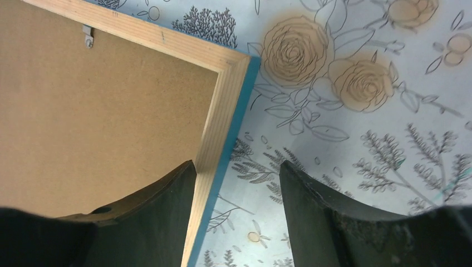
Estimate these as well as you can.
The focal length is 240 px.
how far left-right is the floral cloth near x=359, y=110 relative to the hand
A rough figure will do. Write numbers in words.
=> right seven centimetres
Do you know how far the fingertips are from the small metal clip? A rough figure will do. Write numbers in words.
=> fifteen centimetres
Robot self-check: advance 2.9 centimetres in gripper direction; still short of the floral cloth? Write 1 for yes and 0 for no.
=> 0
